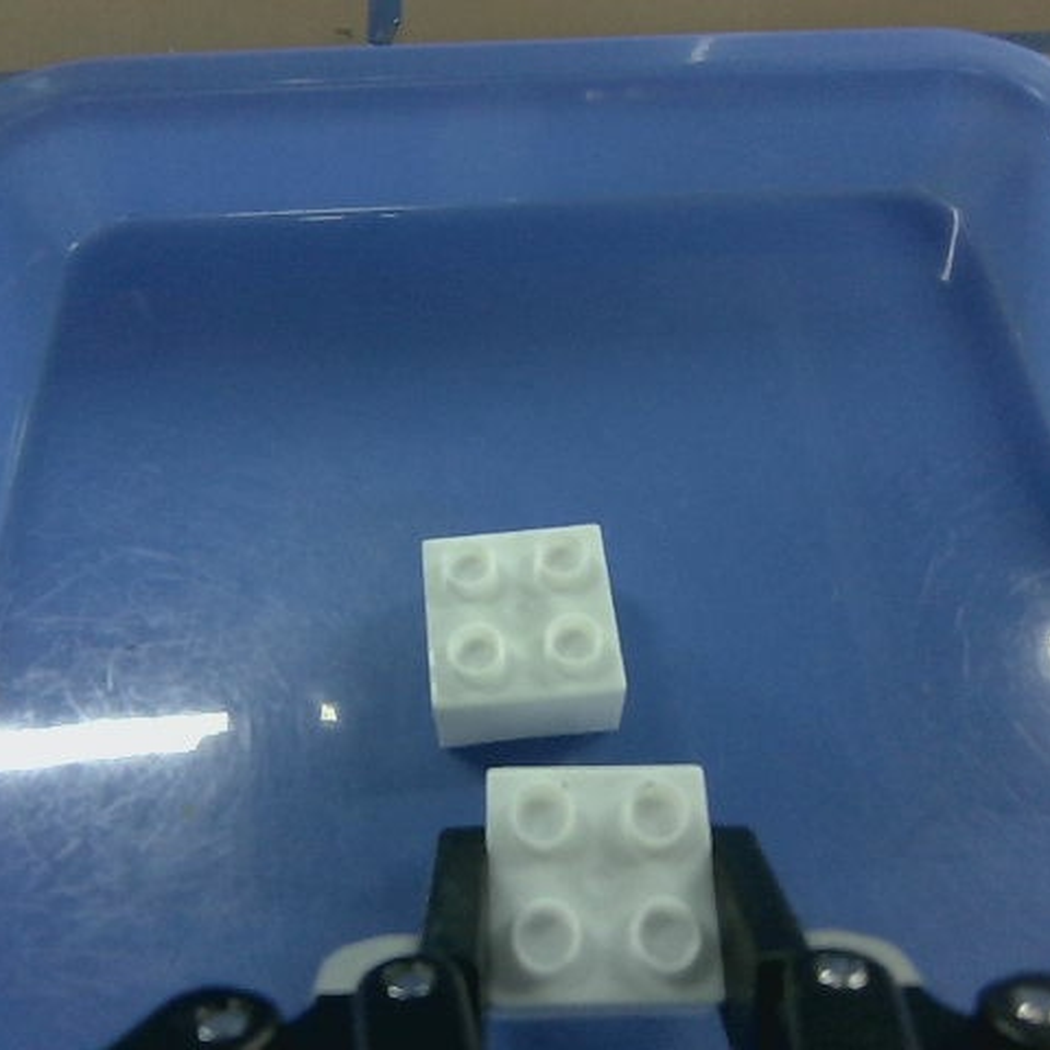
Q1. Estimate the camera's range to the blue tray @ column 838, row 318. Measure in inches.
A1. 9.2 inches

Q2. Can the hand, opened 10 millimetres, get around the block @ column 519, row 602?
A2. no

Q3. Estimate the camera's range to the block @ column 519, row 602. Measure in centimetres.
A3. 17.2 centimetres

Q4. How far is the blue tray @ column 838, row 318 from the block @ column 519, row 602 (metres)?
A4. 0.112 metres

